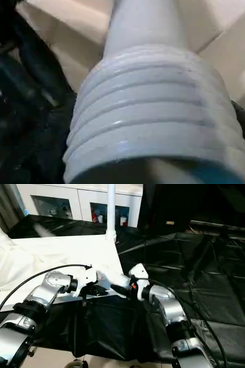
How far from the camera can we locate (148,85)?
2.57 inches

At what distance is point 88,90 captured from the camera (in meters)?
0.076

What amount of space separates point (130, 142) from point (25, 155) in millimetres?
32

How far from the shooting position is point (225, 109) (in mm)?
68

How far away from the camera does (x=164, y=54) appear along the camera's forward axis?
7.2cm

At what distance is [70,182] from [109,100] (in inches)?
0.94

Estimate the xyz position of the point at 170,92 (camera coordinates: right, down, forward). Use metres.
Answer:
(0.013, 0.000, 0.064)

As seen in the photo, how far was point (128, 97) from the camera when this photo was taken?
0.063 m

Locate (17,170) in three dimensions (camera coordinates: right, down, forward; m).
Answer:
(-0.027, 0.020, 0.063)

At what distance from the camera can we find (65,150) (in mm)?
70

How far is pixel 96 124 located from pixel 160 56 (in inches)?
1.08

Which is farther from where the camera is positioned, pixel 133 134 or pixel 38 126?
pixel 38 126

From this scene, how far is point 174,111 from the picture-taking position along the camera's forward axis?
60 millimetres

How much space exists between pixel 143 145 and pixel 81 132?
0.064ft

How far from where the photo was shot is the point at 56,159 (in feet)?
0.224

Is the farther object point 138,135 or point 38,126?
point 38,126

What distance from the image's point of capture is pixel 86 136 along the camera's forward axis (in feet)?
0.210

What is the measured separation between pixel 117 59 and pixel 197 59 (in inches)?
0.99

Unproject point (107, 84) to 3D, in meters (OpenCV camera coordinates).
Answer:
(-0.004, -0.002, 0.070)
